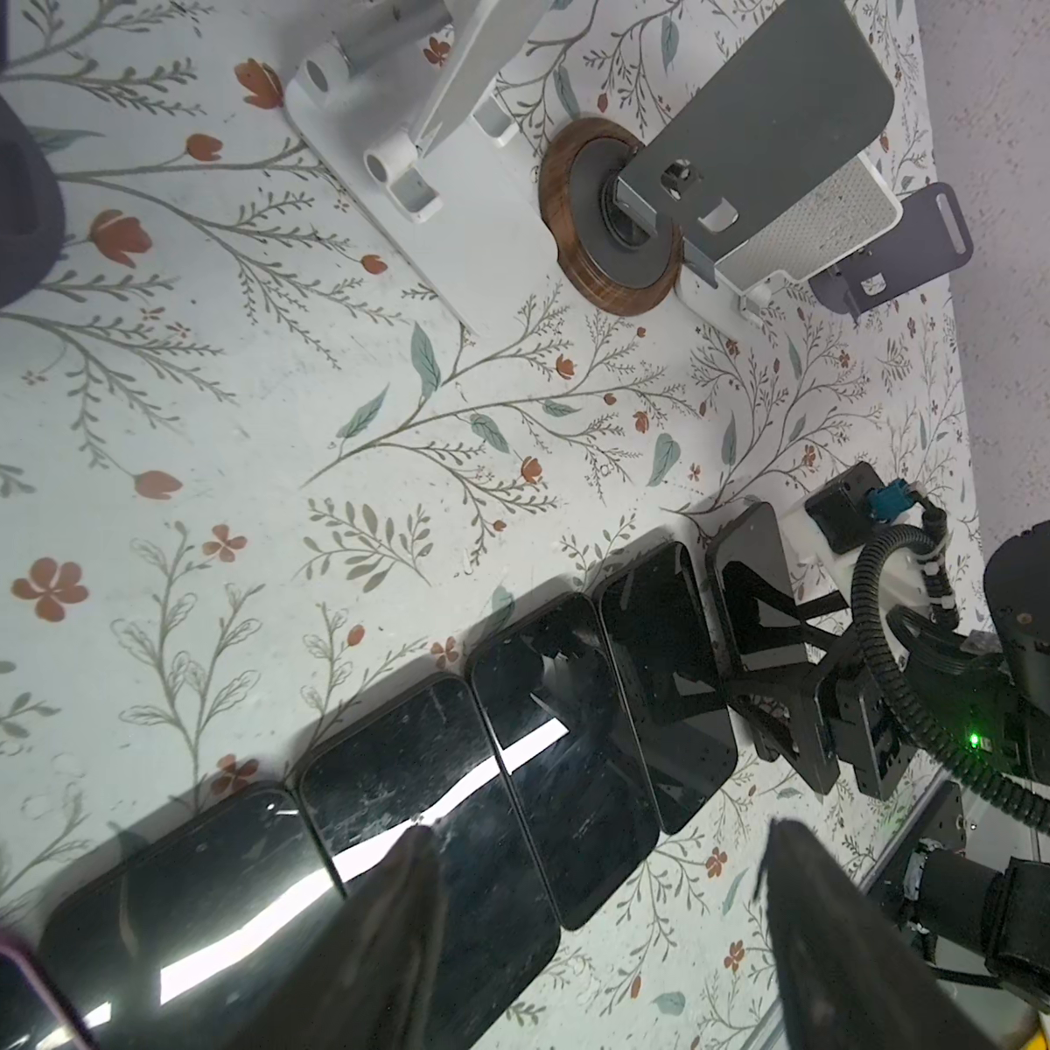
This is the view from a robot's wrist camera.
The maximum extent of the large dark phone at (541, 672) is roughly 14.7 cm.
